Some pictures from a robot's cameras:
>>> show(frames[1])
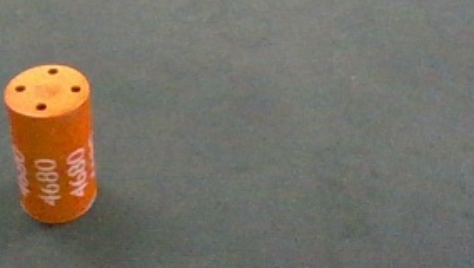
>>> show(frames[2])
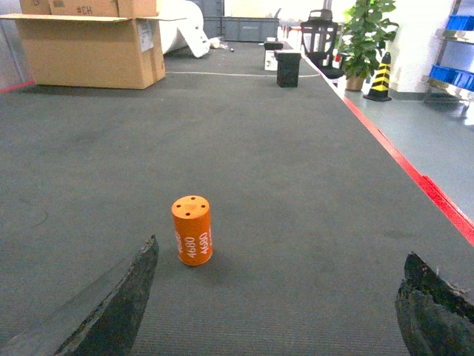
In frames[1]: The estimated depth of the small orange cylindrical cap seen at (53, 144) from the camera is 35.2 centimetres.
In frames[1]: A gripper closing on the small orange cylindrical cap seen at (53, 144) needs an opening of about 4.3 centimetres.
